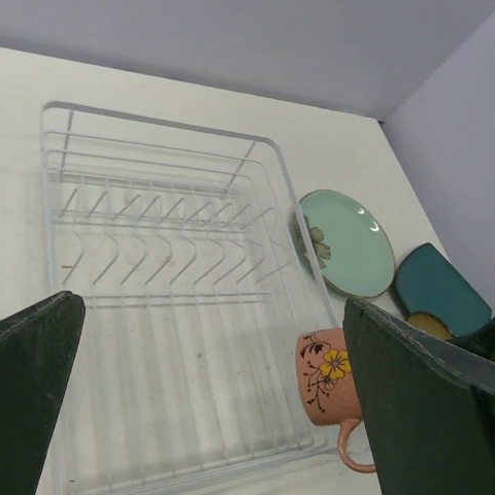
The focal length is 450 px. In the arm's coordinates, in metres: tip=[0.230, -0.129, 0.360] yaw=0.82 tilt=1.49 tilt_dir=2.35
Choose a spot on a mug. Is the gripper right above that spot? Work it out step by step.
Mug: pixel (327, 387)
Where the gripper would land: (52, 459)
Gap right in the image ≈ 0.175 m
Gap up in the image ≈ 0.041 m
Image right, in the arm's axes = (cos(yaw), sin(yaw)) = (cos(0.82), sin(0.82)) = (0.682, 0.731)
Image up, in the arm's axes = (-sin(yaw), cos(yaw)) = (-0.731, 0.682)
Move = gap right * image right + gap up * image up = 0.175 * (0.682, 0.731) + 0.041 * (-0.731, 0.682) = (0.089, 0.156) m
Goal = tip + move = (0.230, -0.129) + (0.089, 0.156) = (0.319, 0.027) m
Distance to move = sqrt(0.089^2 + 0.156^2) = 0.180 m
Lined up (within 0.02 m)? 0.180 >= 0.02, so no
